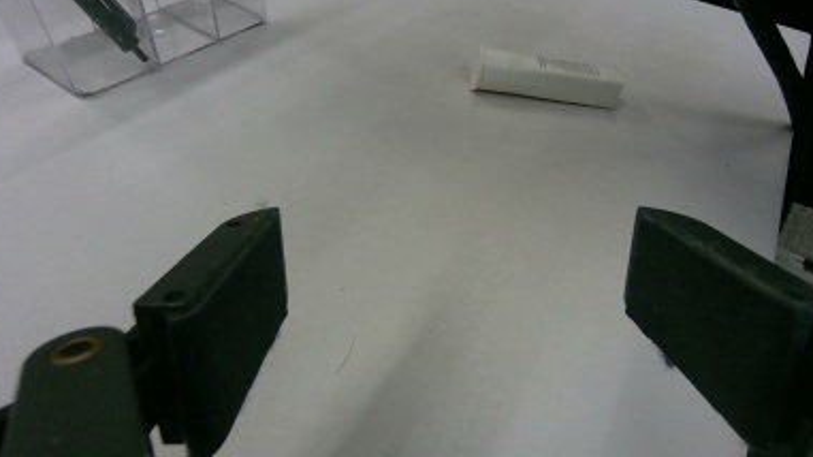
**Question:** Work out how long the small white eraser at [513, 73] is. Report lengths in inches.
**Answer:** 3.5

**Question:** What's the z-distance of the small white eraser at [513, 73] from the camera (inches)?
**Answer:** 10.5

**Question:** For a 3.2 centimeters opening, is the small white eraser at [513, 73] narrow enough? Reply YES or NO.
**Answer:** YES

